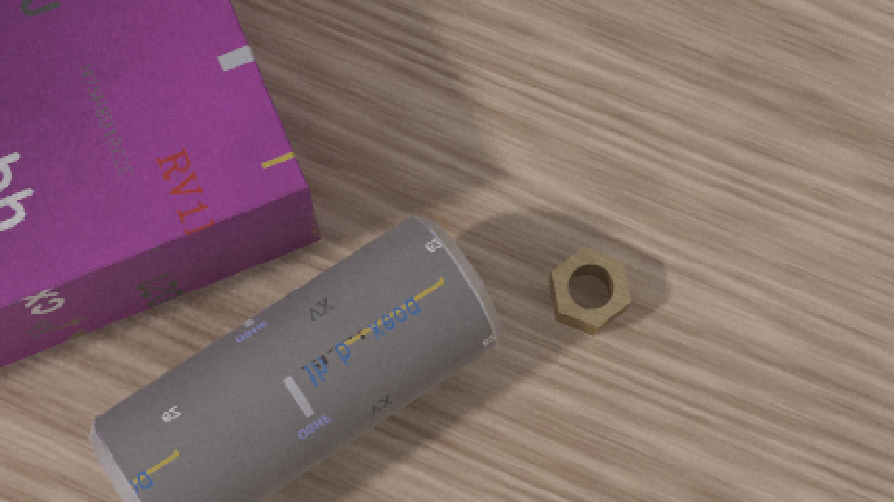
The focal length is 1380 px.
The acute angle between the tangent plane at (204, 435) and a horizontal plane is 8°.
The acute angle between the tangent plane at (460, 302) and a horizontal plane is 28°.
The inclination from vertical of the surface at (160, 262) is 0°.
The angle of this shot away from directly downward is 17°.
